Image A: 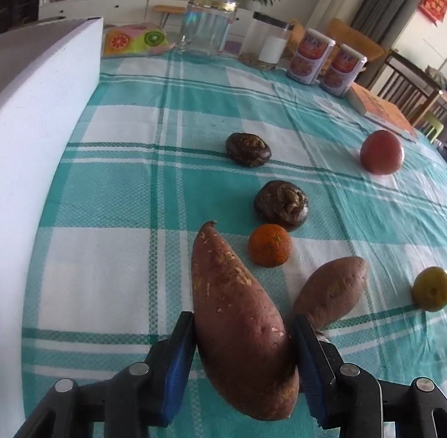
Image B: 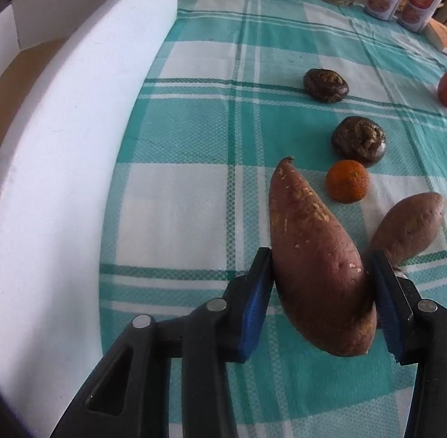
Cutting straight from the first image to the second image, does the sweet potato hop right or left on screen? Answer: right
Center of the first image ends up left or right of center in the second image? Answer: right
